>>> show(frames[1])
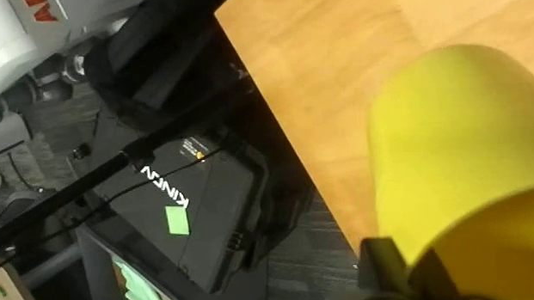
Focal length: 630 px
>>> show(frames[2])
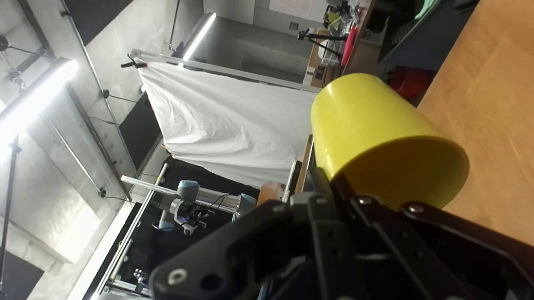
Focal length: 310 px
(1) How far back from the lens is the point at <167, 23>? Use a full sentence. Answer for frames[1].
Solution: The photo places the point at <167, 23> at a depth of 1491 millimetres.
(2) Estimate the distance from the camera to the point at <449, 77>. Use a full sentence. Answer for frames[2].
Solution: Seen from the camera, the point at <449, 77> lies at a depth of 593 millimetres.
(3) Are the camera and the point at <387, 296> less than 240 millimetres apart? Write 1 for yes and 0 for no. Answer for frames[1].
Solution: 1
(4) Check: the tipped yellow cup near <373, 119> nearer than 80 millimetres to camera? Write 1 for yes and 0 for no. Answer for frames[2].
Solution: 0
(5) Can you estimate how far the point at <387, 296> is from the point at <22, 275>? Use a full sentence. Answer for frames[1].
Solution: The estimated distance from the point at <387, 296> to the point at <22, 275> is 2270 millimetres.
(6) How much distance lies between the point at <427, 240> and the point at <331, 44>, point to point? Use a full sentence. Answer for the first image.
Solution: Between the point at <427, 240> and the point at <331, 44>, the distance is 476 millimetres.
